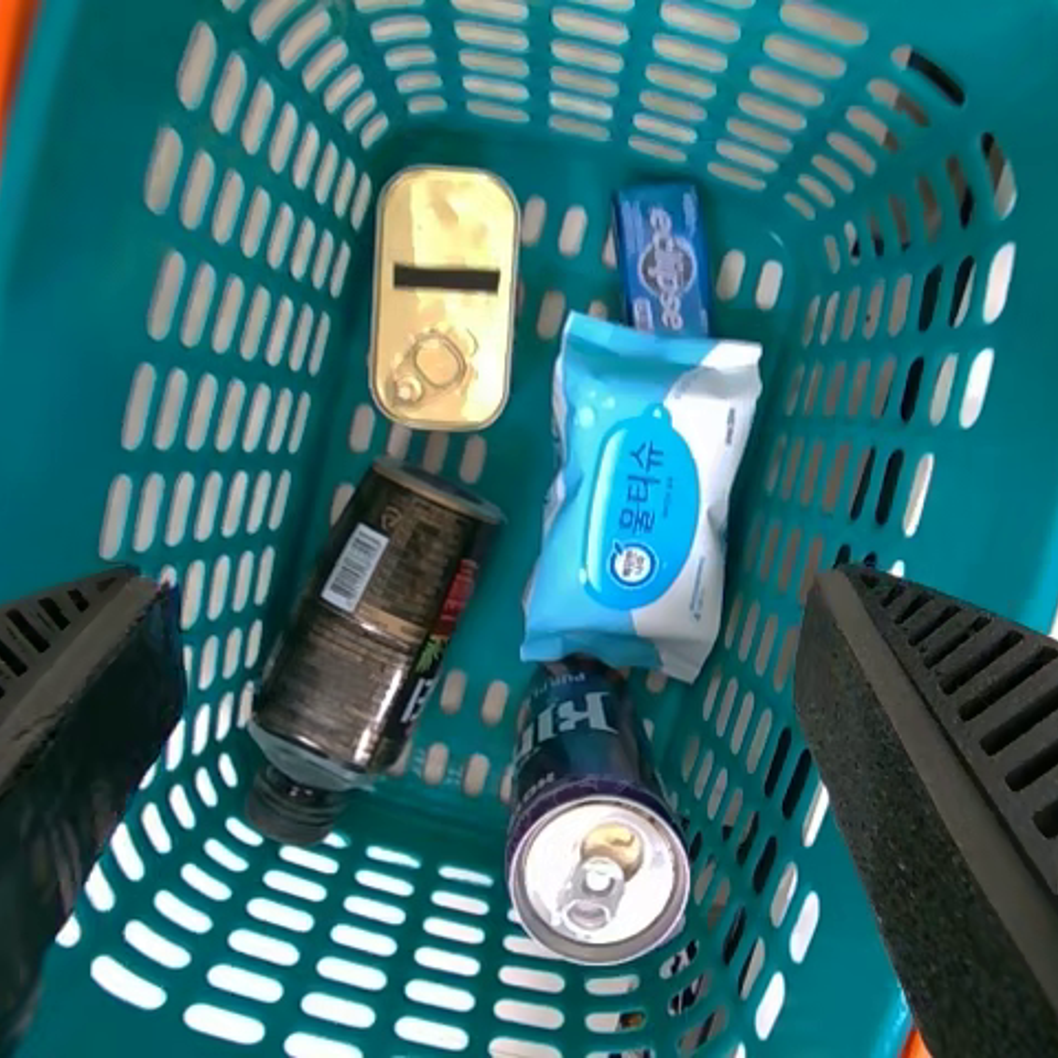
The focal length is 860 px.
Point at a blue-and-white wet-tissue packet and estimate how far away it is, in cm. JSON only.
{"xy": [642, 508], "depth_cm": 34.1}
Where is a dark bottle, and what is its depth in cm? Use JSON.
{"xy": [362, 629], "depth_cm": 33.5}
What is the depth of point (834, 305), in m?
0.344
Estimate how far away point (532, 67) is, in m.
0.312
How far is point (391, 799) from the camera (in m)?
0.412
